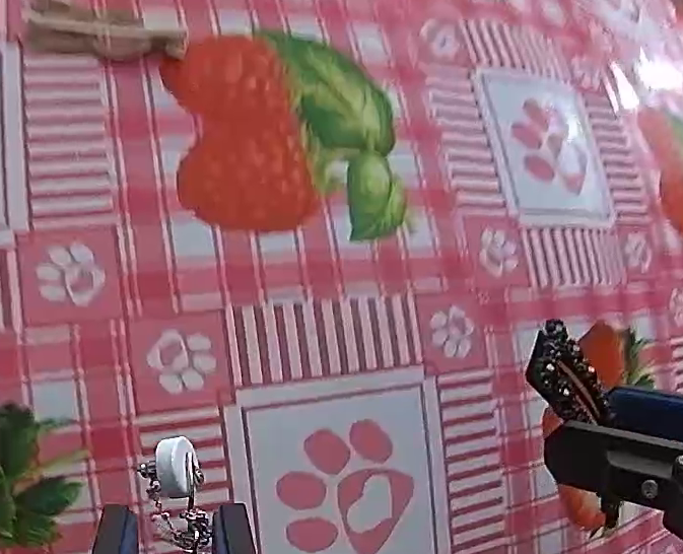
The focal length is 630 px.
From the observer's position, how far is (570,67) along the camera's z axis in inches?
11.76

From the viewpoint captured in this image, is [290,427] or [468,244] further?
[468,244]

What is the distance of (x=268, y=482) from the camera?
7.11 inches

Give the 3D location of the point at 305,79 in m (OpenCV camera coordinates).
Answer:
(-0.010, -0.071, 0.220)

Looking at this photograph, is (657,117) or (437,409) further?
(657,117)

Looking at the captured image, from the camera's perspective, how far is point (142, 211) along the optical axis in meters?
0.181

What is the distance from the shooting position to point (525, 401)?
0.233m

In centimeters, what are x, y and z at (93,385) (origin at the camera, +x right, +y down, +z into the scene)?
(-6.9, 3.0, 16.3)

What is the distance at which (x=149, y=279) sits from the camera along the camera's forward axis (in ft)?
0.582

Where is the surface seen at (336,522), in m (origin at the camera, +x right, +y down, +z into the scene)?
(0.001, 0.077, 0.188)

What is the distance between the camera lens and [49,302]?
6.39 inches

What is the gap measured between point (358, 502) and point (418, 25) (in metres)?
0.191

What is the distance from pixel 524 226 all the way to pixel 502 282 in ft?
0.094

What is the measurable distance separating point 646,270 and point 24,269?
27.5 centimetres

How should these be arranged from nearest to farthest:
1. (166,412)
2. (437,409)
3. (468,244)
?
(166,412), (437,409), (468,244)

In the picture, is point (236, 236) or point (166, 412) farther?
point (236, 236)

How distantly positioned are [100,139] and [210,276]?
5.5cm

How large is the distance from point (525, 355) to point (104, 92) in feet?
0.585

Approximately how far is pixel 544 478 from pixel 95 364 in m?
0.173

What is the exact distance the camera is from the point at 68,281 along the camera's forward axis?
16.6cm

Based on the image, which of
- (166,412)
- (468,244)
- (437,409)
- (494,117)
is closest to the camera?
(166,412)

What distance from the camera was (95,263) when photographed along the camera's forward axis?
0.171 meters

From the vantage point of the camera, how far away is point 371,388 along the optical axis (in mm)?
203
